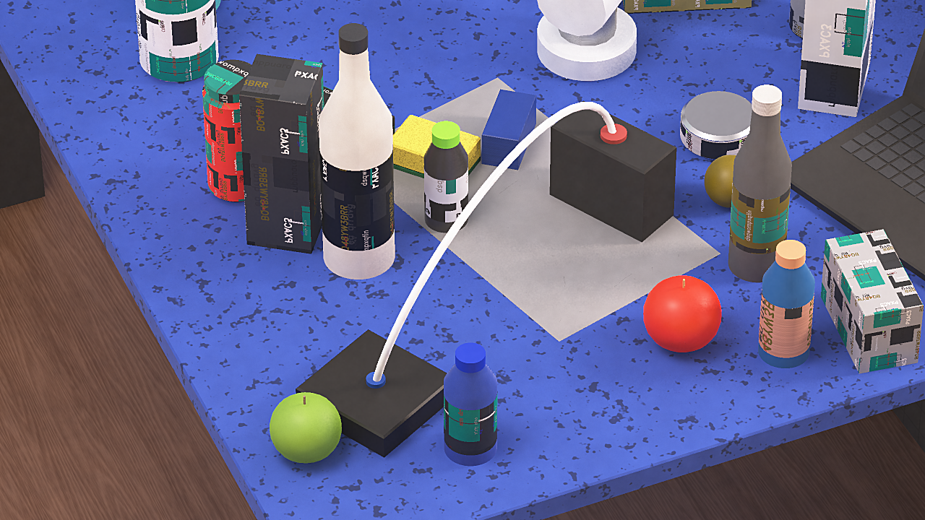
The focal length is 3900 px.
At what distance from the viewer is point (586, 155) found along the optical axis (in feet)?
13.536

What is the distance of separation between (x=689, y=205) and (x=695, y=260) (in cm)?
8.9

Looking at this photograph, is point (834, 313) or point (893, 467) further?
point (893, 467)

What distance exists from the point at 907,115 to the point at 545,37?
411mm

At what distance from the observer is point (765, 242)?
13.324 ft

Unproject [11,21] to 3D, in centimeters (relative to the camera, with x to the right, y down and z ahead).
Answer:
(-51.2, -27.2, 443.4)

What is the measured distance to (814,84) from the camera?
4.284m

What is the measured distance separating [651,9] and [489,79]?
22.1 centimetres

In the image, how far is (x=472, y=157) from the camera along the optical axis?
13.845 feet

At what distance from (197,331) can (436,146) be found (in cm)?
31.8

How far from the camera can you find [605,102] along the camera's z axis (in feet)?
14.179

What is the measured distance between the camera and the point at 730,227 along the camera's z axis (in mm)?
4080

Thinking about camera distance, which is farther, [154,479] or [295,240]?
[154,479]

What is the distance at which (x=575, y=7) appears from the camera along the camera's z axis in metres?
4.291

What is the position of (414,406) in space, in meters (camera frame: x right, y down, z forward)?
(-0.048, 0.147, 3.915)

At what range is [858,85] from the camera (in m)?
4.271
